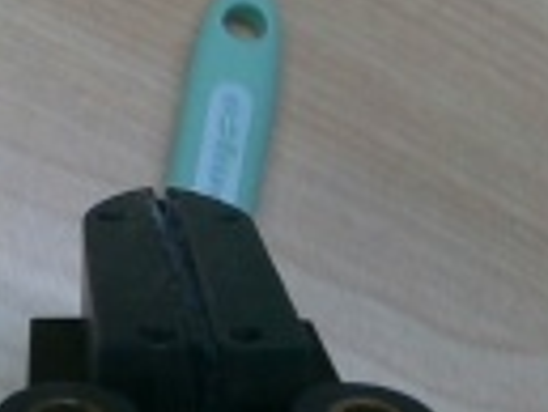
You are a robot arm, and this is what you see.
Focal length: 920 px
> Estimate how far the spot at 61,133 lies from the mint-green handle at pixel 231,112 in the physical scene. In centimeters, please.
approximately 2.8 cm
> Let me know the depth of the spot at 189,252. In centimeters, please.
approximately 9.5 cm
> Find the distance between the spot at 312,172 and the camera. In centimeters, please.
approximately 15.7 cm
> How far is the mint-green handle at pixel 231,112 from where the picture was taken, in centimeters?
approximately 15.1 cm
> Given 9 cm, is the spot at 14,350 nearer the camera than that? Return a boolean.
false
> Distance from the spot at 189,252 to the spot at 282,125, in centimeters?
approximately 6.6 cm
